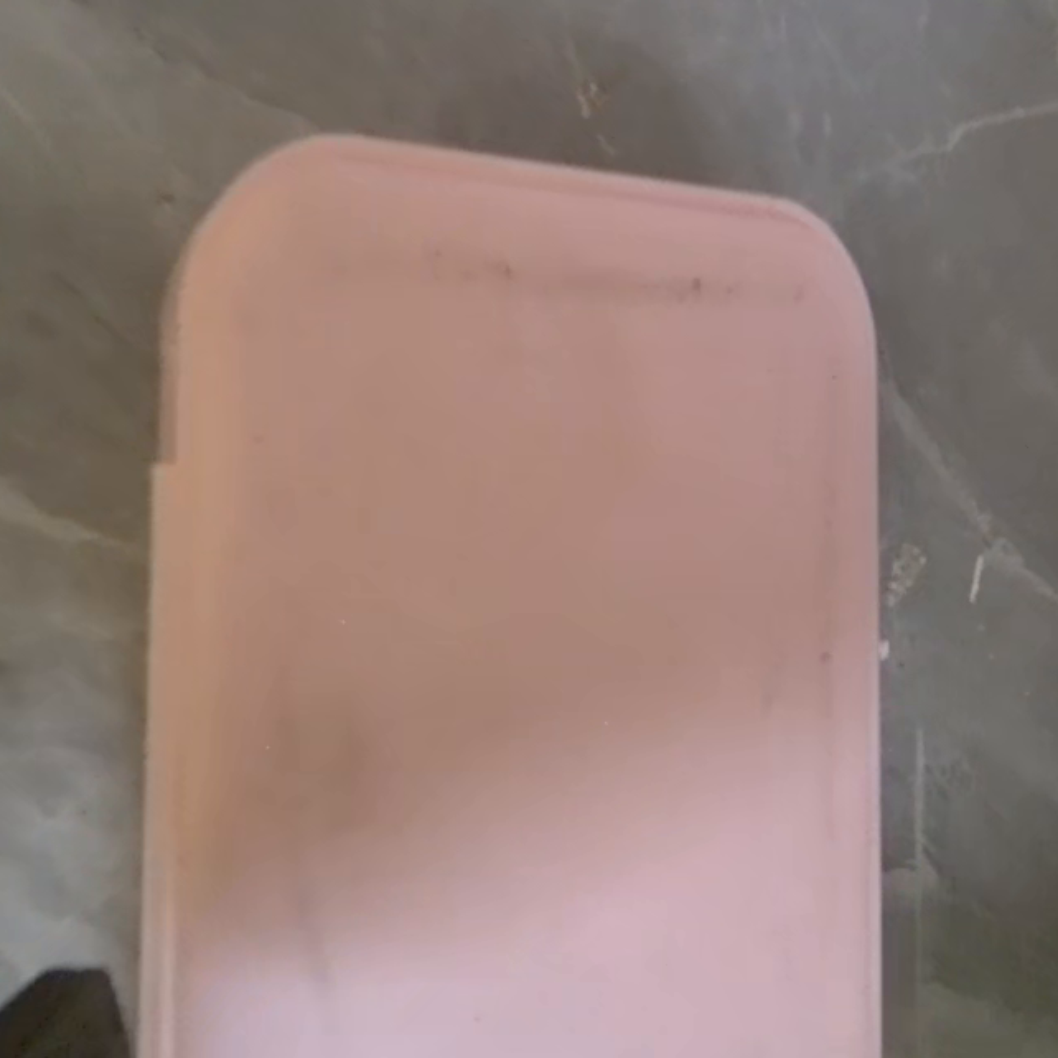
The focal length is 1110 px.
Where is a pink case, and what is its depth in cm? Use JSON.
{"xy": [510, 788], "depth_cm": 12.2}
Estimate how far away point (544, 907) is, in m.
0.123
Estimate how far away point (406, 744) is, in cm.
11.7
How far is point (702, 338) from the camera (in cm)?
13.5
